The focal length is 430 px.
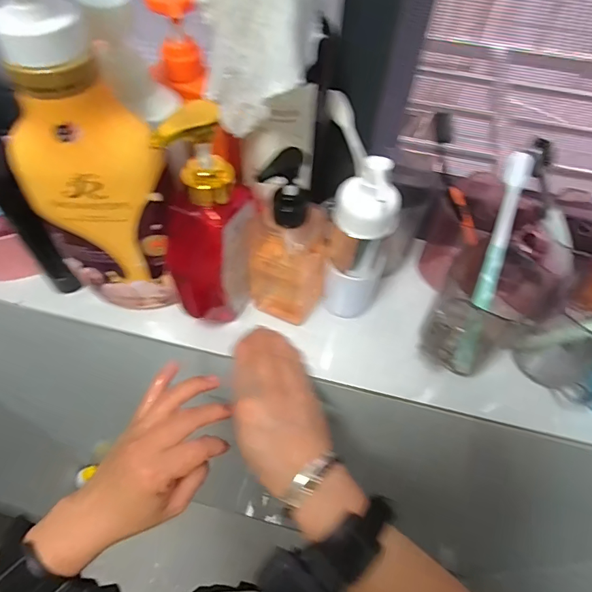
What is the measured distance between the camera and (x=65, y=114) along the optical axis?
10.34 inches

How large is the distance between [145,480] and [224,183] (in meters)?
0.217

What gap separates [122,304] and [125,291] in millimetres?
24

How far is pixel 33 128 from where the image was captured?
0.274m

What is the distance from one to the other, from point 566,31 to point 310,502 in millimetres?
883

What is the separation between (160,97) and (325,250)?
0.179 m

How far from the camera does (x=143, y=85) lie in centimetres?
32.9

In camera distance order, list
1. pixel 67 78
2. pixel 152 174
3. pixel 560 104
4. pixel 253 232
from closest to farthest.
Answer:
pixel 67 78 < pixel 152 174 < pixel 253 232 < pixel 560 104

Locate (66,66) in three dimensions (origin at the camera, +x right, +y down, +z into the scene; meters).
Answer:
(-0.132, -0.132, 0.248)

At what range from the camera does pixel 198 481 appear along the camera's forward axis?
0.334 m

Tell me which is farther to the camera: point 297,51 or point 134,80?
point 134,80

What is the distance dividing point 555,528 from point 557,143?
0.653 metres

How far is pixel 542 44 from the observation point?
2.526ft

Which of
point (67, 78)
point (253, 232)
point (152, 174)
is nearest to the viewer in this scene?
point (67, 78)

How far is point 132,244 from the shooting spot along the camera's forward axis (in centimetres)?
34.6

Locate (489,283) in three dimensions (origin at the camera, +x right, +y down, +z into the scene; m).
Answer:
(0.162, -0.011, 0.363)

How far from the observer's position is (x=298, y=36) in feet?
0.883

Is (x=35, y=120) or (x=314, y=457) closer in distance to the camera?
(x=35, y=120)

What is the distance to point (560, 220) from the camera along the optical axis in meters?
0.386

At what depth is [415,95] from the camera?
2.358 ft

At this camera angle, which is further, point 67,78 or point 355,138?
point 355,138

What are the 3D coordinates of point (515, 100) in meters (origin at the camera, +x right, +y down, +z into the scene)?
(0.369, -0.329, 0.725)

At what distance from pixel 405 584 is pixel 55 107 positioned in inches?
14.95
